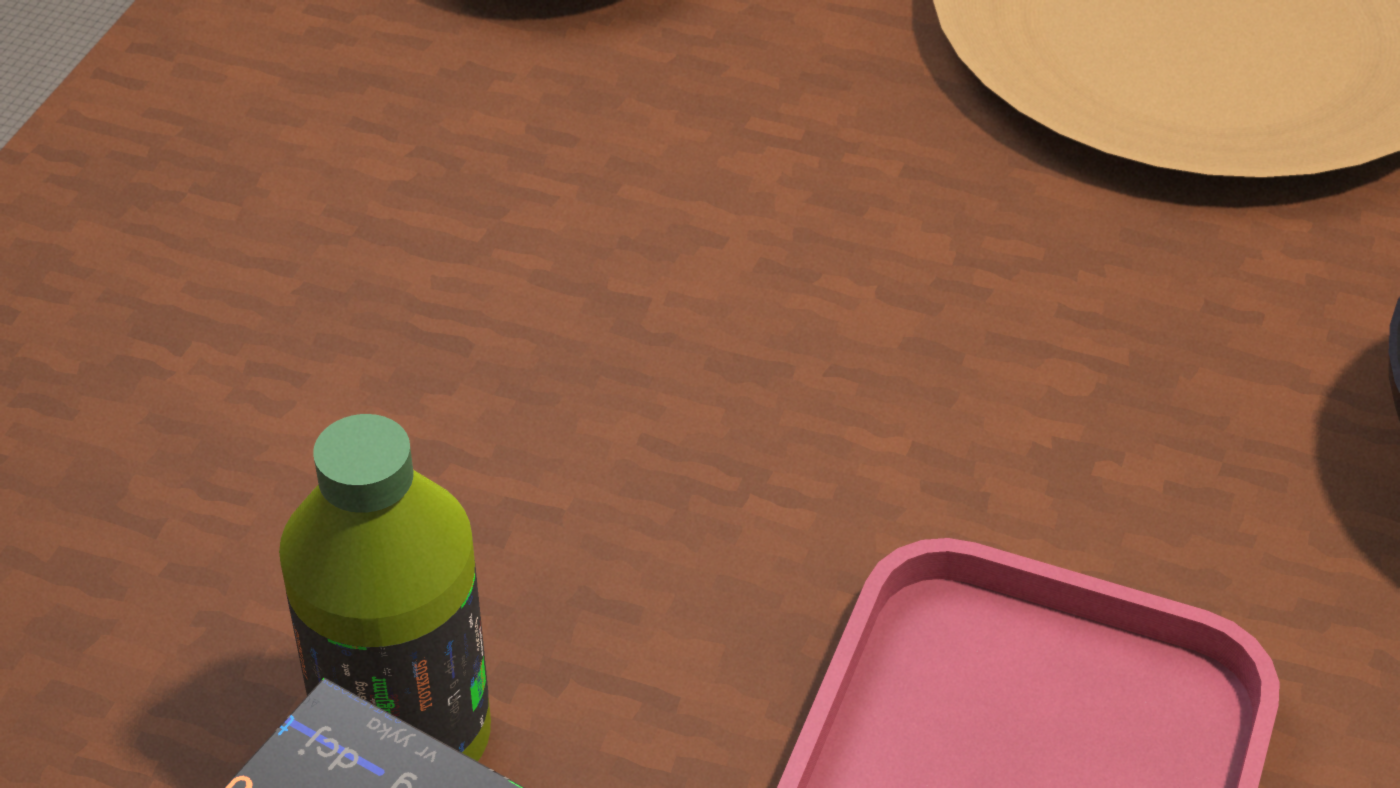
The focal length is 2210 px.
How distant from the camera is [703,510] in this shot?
870 millimetres

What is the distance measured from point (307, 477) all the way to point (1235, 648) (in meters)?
0.364

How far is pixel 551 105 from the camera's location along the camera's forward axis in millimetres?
1043

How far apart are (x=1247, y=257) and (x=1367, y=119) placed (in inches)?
4.19

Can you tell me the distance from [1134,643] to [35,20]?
1771 mm

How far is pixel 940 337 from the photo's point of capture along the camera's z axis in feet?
3.077

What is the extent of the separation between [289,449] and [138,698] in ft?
0.423

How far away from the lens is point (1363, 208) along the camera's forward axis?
99.7 centimetres

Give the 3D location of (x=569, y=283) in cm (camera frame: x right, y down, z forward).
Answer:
(-5.7, -4.8, 95.9)

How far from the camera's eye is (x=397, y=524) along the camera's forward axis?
0.696 metres

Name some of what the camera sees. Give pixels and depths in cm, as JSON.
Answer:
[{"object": "bottle", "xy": [388, 585], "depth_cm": 69.9}]

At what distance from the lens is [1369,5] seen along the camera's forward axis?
109.1 cm

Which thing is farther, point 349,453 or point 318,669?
point 318,669

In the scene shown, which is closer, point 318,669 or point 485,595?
point 318,669

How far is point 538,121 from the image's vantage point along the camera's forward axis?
1035mm

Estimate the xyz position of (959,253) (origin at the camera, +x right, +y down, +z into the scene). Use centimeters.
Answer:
(11.4, -6.2, 97.4)

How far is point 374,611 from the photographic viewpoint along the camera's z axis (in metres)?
0.700

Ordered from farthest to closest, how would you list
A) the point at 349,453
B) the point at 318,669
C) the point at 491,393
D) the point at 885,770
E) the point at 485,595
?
1. the point at 491,393
2. the point at 485,595
3. the point at 885,770
4. the point at 318,669
5. the point at 349,453
